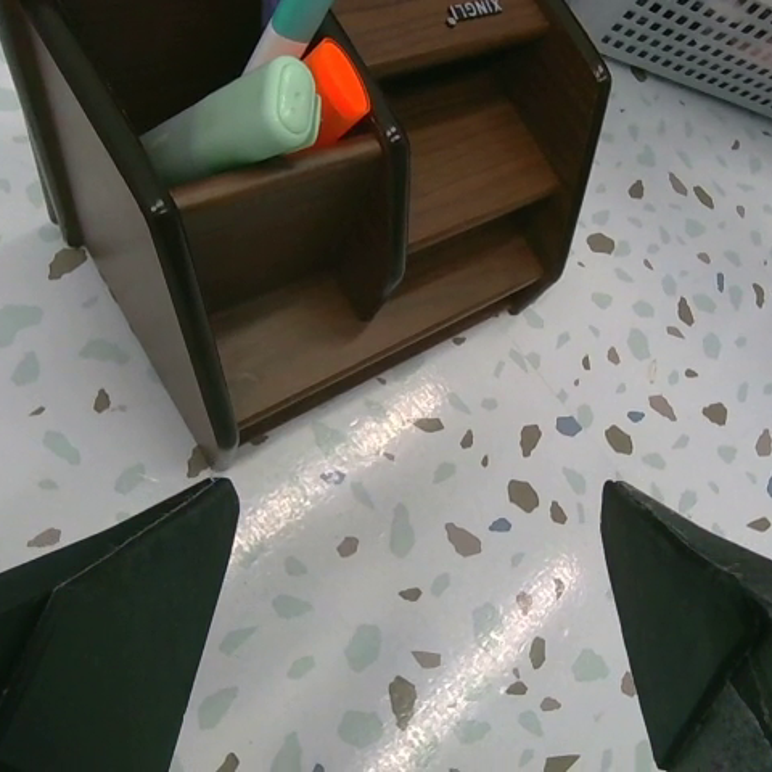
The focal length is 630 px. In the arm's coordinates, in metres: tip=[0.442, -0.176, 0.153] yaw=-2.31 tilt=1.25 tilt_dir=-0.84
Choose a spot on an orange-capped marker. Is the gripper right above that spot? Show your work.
Orange-capped marker: at (338, 84)
Going straight down, the gripper lands at: (325, 566)
Error right in the picture ≈ -0.027 m (as if seen from straight overhead; perspective puts the point's pixel right of the landing spot)
Error up in the picture ≈ 0.122 m
Picture right, in the arm's axes = (cos(yaw), sin(yaw)) = (cos(-2.31), sin(-2.31)) = (-0.674, -0.739)
Picture up, in the arm's axes = (-sin(yaw), cos(yaw)) = (0.739, -0.674)
Move = error right × picture right + error up × picture up = -0.027 × (-0.674, -0.739) + 0.122 × (0.739, -0.674) = (0.108, -0.062) m
Goal = tip + move = (0.442, -0.176) + (0.108, -0.062) = (0.550, -0.238) m
Length of the move = √(0.108² + (-0.062)²) = 0.125 m
Lined up (within 0.02 m)? 0.125 ≥ 0.02, so no
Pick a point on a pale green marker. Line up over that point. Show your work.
Pale green marker: at (264, 116)
Going straight down, the gripper lands at: (325, 566)
Error right in the picture ≈ -0.046 m
Error up in the picture ≈ 0.093 m
Picture right, in the arm's axes = (cos(yaw), sin(yaw)) = (cos(-2.31), sin(-2.31)) = (-0.674, -0.739)
Picture up, in the arm's axes = (-sin(yaw), cos(yaw)) = (0.739, -0.674)
Move = error right × picture right + error up × picture up = -0.046 × (-0.674, -0.739) + 0.093 × (0.739, -0.674) = (0.100, -0.029) m
Goal = tip + move = (0.442, -0.176) + (0.100, -0.029) = (0.542, -0.205) m
Length of the move = √(0.100² + (-0.029)²) = 0.104 m
Lined up before moving (within 0.02 m)? 0.104 ≥ 0.02, so no
